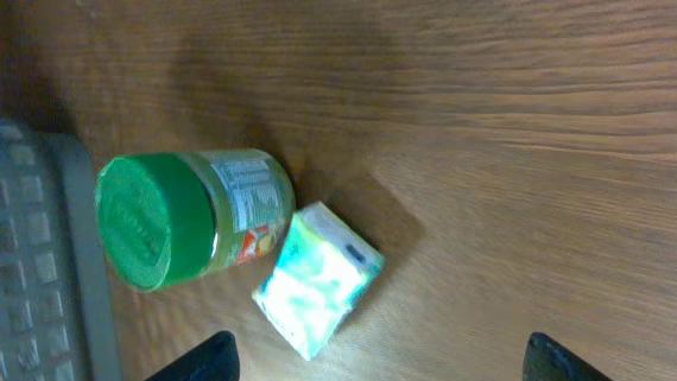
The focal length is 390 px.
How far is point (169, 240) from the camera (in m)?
0.170
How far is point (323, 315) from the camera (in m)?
0.205
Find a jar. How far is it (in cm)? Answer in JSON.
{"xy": [196, 207], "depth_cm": 17.6}
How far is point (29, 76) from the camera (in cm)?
40.2
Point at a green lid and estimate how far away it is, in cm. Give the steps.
Pixel: (151, 199)
Edge pixels: (146, 154), (165, 285)
Size in the image = √((165 − 146)² + (285 − 154)²) = 132 px
True size ≈ 6.1 cm
Depth = focal length × true size / size in the image = 390 × 6.1 / 132 = 18.0 cm
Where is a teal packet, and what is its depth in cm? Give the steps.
Pixel: (328, 266)
Edge pixels: (281, 255), (351, 310)
Size in the image = √((351 − 281)² + (310 − 255)²) = 89 px
True size ≈ 4.7 cm
Depth = focal length × true size / size in the image = 390 × 4.7 / 89 = 20.6 cm
